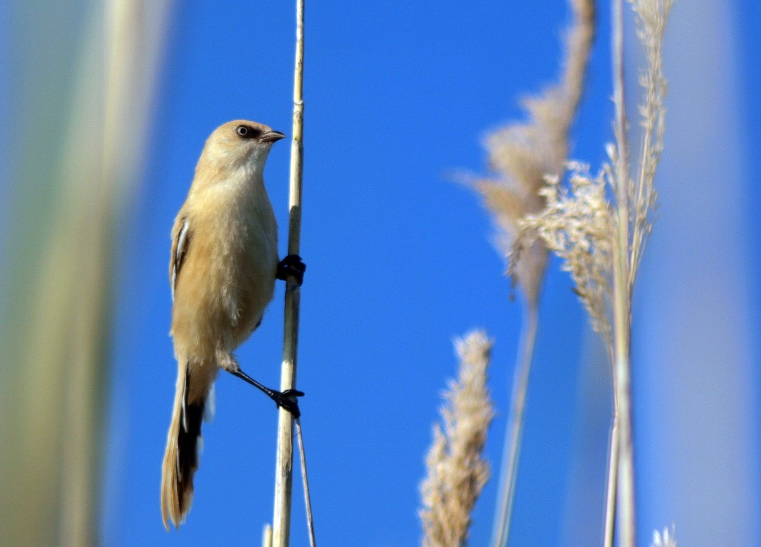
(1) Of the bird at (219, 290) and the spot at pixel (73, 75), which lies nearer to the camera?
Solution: Comparing how far the bird at (219, 290) and the spot at pixel (73, 75) are from the camera, the nearer is the spot at pixel (73, 75).
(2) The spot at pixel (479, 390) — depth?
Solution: The estimated depth of the spot at pixel (479, 390) from the camera is 344 millimetres.
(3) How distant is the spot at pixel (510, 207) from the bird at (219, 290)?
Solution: A string stretched from the bird at (219, 290) to the spot at pixel (510, 207) would measure 112 millimetres.
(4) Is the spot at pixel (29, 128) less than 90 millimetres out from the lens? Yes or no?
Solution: No
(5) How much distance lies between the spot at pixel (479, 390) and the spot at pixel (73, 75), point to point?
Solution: The actual distance between the spot at pixel (479, 390) and the spot at pixel (73, 75) is close to 167 millimetres.
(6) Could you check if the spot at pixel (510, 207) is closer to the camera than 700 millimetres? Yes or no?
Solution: Yes
